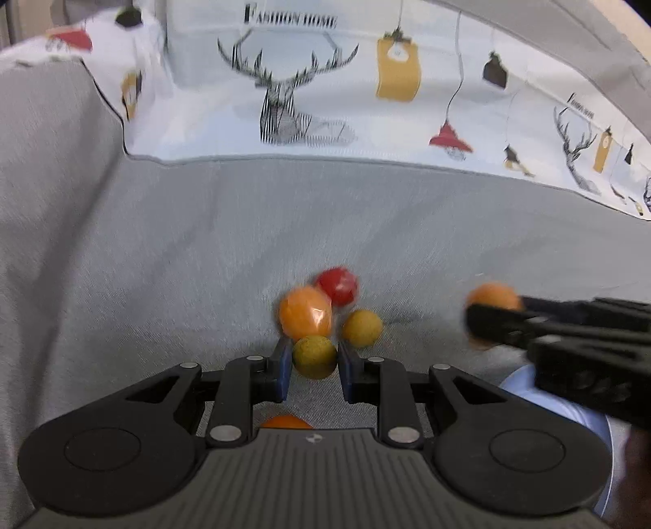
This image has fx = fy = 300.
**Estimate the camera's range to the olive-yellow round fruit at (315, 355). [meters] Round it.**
The camera is 0.14 m from the olive-yellow round fruit at (315, 355).

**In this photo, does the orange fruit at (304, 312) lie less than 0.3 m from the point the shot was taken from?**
Yes.

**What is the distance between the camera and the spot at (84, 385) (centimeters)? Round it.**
Maybe 16 cm.

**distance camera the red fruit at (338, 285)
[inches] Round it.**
The red fruit at (338, 285) sits about 9 in away.

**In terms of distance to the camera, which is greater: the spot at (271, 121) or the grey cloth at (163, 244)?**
Farther: the spot at (271, 121)

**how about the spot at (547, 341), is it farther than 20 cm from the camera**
No.

